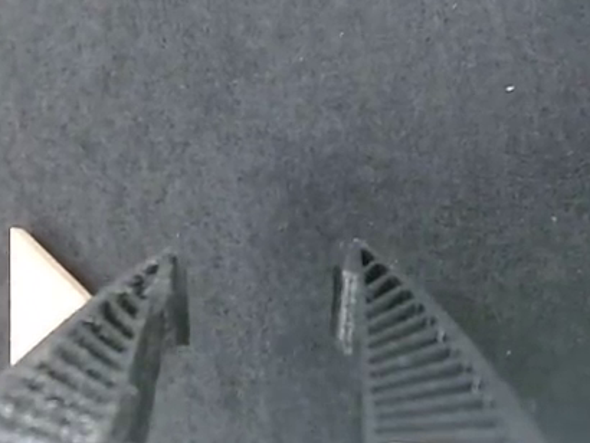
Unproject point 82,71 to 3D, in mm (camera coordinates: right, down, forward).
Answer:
(-54, -38, 161)

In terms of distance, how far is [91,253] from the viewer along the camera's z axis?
0.525 ft

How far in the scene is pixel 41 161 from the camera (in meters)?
0.161

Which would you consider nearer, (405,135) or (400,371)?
(400,371)

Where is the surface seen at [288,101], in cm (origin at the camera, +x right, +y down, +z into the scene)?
(-0.2, -3.0, 16.1)

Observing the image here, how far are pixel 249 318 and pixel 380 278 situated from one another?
0.048 metres

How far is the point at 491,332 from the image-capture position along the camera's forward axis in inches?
6.23

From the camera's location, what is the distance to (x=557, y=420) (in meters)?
0.157

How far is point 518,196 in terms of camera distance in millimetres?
159

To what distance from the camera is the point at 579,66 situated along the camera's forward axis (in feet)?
0.526

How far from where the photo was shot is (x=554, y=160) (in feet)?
0.524

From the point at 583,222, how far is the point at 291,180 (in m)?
0.068

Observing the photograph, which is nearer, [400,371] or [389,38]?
[400,371]

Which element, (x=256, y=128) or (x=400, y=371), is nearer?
(x=400, y=371)

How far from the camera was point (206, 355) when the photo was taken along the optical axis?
159mm

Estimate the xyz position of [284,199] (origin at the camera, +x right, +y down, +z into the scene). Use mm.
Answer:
(-3, -5, 160)

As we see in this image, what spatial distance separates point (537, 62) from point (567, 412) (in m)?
0.081

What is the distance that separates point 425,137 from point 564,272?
0.044 metres

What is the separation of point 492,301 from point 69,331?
10.0 centimetres

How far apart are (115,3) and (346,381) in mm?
110

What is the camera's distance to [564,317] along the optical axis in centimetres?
15.8
